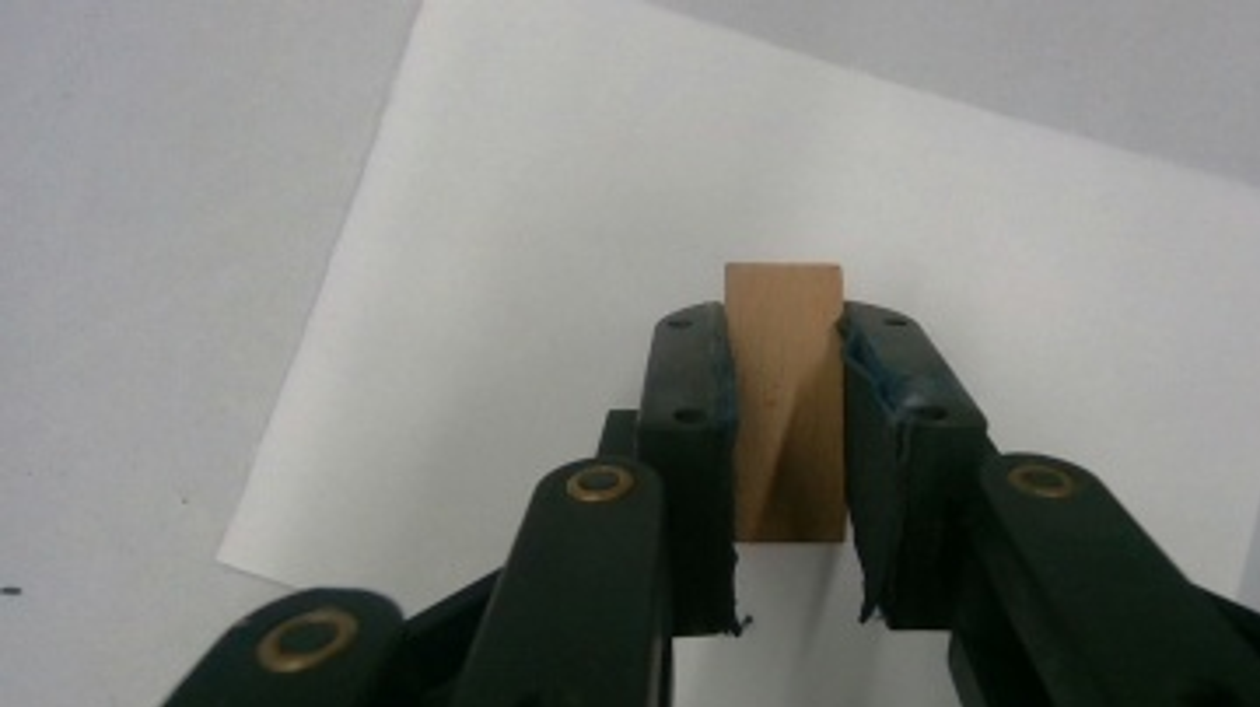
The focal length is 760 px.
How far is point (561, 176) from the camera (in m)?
0.12
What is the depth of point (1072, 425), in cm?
11.5
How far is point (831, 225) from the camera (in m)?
0.12
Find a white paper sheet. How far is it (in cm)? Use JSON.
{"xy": [526, 225], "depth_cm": 12.3}
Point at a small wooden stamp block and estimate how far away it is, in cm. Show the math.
Location: (782, 411)
Edges: (783, 263), (789, 539)
Apparent size = sqrt((789 - 783)**2 + (539 - 263)**2) = 276 px
True size ~ 3.7 cm
Depth = focal length * true size / apparent size = 760 * 3.7 / 276 = 10.2 cm
